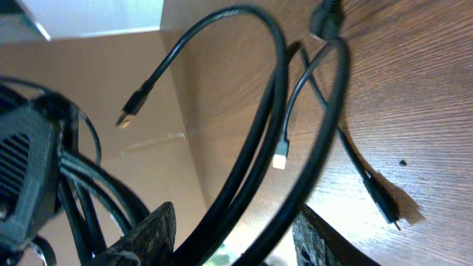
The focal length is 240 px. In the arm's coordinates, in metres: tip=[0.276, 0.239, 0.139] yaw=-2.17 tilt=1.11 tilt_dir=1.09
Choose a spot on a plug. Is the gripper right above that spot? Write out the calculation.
Plug: at (281, 151)
Spot straight below the gripper: (449, 133)
Error right in the image ≈ -0.156 m
Error up in the image ≈ -0.114 m
Image right, in the arm's axes = (cos(yaw), sin(yaw)) = (cos(-2.17), sin(-2.17)) = (-0.564, -0.826)
Image up, in the arm's axes = (-sin(yaw), cos(yaw)) = (0.826, -0.564)
Move = error right · image right + error up · image up = -0.156 · (-0.564, -0.826) + (-0.114) · (0.826, -0.564) = (-0.006, 0.193) m
Goal = tip + move = (0.276, 0.239) + (-0.006, 0.193) = (0.270, 0.432) m
Length of the move = √((-0.006)² + 0.193²) = 0.193 m
Lined up (within 0.02 m)? 0.193 ≥ 0.02, so no
